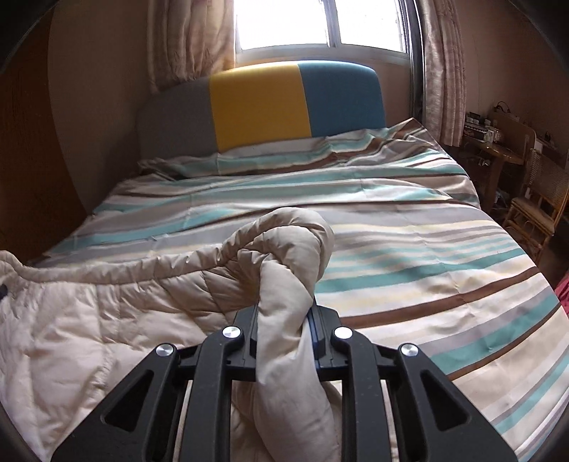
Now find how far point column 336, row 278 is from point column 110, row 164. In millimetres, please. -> Somewhere around 1542 mm.
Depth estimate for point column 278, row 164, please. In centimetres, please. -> That's 76.9 cm.
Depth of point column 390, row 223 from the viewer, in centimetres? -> Roughly 30.9 cm from the viewpoint.
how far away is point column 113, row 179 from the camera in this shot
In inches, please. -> Roughly 43.5 in from the viewpoint.
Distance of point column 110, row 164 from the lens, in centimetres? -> It's about 104.0 cm away.
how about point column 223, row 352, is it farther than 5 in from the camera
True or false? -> False.
